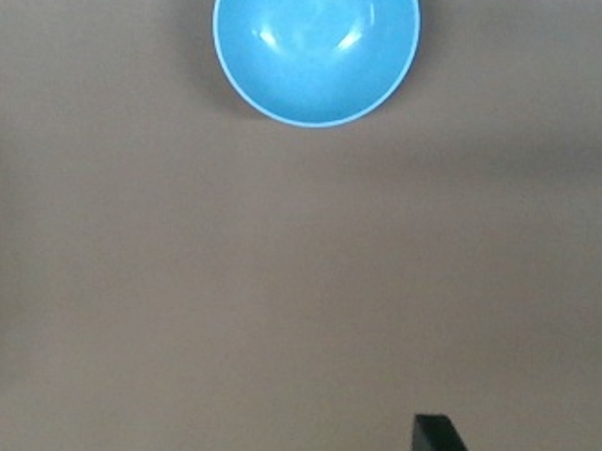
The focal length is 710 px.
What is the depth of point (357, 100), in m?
0.49
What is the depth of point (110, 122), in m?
0.55
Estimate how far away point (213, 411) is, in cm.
63.3
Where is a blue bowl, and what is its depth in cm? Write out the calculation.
Pixel: (319, 15)
Edge pixels: (213, 23), (419, 23)
Size in the image = 419 - 213 = 206 px
True size ~ 13.6 cm
Distance = focal length * true size / size in the image = 710 * 13.6 / 206 = 46.9 cm
